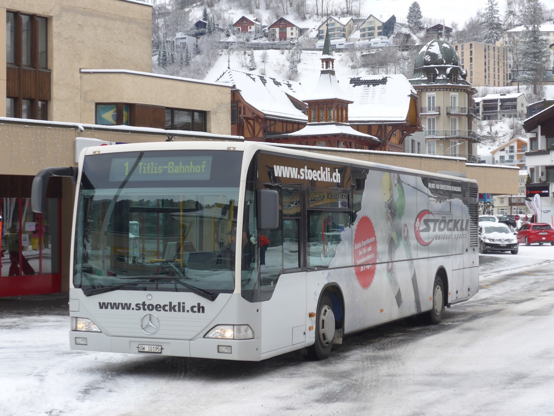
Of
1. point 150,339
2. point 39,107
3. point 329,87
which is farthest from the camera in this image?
point 329,87

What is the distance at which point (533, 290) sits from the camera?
23.1 metres

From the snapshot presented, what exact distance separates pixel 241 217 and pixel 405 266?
5.43 m

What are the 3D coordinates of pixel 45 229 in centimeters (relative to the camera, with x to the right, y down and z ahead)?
(-595, 54, 2098)

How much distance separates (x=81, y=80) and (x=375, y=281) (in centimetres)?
1600

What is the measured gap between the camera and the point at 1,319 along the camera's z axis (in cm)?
1603

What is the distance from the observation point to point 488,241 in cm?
4116

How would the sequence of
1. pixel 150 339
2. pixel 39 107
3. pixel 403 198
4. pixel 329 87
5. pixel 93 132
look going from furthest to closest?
pixel 329 87 > pixel 39 107 > pixel 93 132 > pixel 403 198 > pixel 150 339

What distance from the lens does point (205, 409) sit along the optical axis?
8.13 meters

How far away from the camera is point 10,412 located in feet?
25.8

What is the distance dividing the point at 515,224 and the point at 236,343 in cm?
7406

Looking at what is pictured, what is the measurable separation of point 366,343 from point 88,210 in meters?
5.29

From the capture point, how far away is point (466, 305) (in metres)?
19.3

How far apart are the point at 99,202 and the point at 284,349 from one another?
9.48ft

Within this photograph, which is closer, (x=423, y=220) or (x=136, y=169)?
(x=136, y=169)

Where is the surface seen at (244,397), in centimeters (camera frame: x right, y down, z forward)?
(-35, 203, 875)

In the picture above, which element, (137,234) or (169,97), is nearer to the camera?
(137,234)

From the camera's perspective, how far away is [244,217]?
30.8 ft

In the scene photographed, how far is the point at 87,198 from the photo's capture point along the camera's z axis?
10031mm

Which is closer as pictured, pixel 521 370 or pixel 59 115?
pixel 521 370

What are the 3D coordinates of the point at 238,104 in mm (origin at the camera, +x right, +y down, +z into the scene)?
(-2687, -7279, 57594)

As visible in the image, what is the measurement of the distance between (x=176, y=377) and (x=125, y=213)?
209 cm

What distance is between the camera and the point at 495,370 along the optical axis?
1044cm
